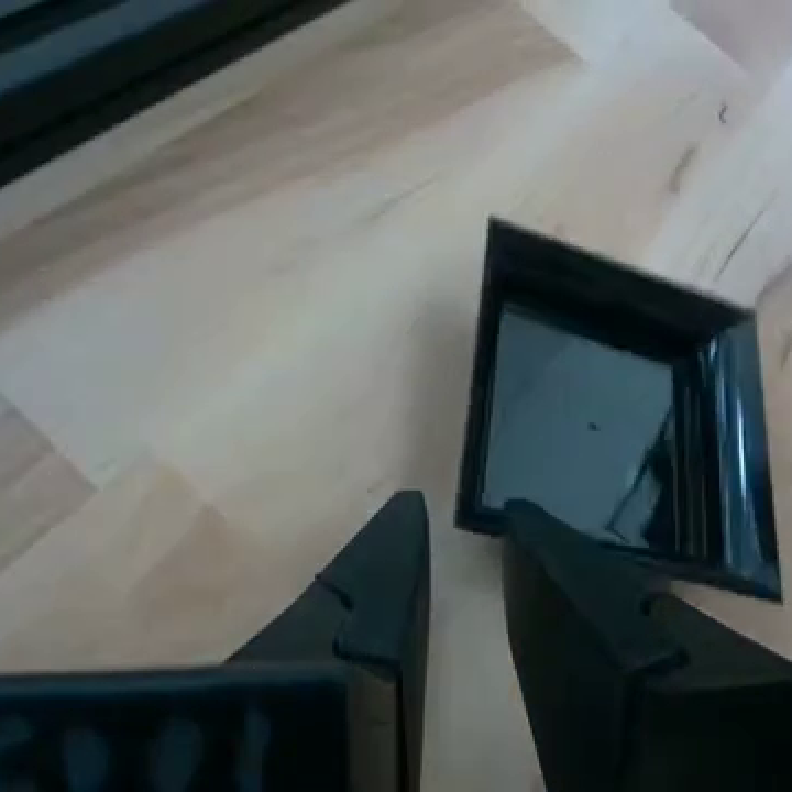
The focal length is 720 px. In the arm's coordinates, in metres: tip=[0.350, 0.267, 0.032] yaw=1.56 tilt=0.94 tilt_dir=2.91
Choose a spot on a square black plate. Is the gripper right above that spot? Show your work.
Square black plate: at (623, 419)
Going straight down, the gripper lands at: (444, 556)
Gap right in the picture ≈ 0.038 m
Gap up in the picture ≈ 0.031 m
Picture right, in the arm's axes = (cos(yaw), sin(yaw)) = (cos(1.56), sin(1.56)) = (0.011, 1.000)
Picture up, in the arm's axes = (-sin(yaw), cos(yaw)) = (-1.000, 0.011)
Move = gap right × picture right + gap up × picture up = 0.038 × (0.011, 1.000) + 0.031 × (-1.000, 0.011) = (-0.031, 0.038) m
Target = tip + move = (0.350, 0.267) + (-0.031, 0.038) = (0.319, 0.305) m
Length of the move = √((-0.031)² + 0.038²) = 0.049 m
Lined up (within 0.02 m)? 0.049 ≥ 0.02, so no
